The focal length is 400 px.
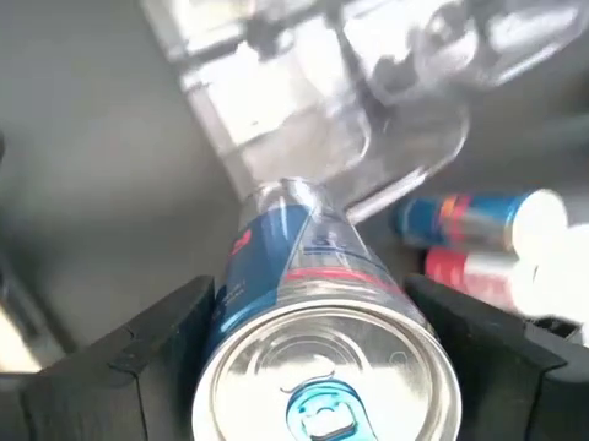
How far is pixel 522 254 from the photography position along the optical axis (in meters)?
0.294

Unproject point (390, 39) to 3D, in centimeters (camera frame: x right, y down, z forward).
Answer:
(9.4, -17.8, 39.7)

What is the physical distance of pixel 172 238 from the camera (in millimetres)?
326

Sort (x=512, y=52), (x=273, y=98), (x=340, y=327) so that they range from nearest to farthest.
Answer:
(x=340, y=327), (x=273, y=98), (x=512, y=52)

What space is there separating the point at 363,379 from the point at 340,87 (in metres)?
0.341

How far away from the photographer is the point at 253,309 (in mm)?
74

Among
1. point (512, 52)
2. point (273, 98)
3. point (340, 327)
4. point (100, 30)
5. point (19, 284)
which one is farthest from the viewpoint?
point (512, 52)

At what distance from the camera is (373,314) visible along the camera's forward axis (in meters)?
0.074

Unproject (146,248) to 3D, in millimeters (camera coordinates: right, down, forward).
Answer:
(-121, 23, 318)

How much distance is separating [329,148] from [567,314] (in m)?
0.241

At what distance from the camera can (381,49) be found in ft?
1.290

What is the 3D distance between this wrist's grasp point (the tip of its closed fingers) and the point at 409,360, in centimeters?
3.9

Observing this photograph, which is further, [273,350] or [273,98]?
[273,98]

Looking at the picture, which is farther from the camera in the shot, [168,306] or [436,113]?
[436,113]

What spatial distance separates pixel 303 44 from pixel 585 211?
1.383 ft

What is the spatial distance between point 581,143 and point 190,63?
0.480 m

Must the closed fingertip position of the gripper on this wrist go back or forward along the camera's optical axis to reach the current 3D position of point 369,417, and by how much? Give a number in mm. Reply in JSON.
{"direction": "back", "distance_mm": 32}

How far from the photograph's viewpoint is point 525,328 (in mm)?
75

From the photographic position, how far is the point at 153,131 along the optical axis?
31.6 cm

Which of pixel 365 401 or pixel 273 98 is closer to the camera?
pixel 365 401

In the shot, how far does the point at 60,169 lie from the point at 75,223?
0.139 feet

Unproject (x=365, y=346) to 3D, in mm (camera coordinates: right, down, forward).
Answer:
(13, 24, 76)

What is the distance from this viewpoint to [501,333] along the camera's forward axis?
0.071 meters

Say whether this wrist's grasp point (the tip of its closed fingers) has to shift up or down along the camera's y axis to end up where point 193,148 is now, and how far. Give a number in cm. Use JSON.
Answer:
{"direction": "up", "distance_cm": 8.0}

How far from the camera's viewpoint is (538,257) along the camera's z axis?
0.299 m

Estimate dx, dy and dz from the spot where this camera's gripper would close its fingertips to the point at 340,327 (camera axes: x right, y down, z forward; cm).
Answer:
(0.5, 0.0, -3.5)

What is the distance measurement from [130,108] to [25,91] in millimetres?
74
